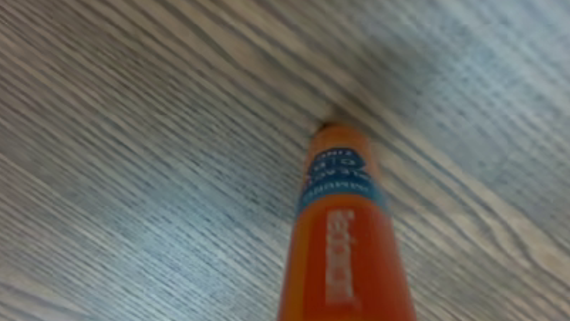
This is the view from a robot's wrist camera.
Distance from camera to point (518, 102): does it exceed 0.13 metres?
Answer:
Yes
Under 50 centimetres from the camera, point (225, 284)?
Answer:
Yes
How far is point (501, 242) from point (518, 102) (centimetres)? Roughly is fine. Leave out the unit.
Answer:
6
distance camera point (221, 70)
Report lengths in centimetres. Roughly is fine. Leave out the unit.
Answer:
18
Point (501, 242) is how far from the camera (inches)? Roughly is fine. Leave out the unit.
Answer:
7
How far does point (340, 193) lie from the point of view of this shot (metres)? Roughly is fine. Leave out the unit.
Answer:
0.12
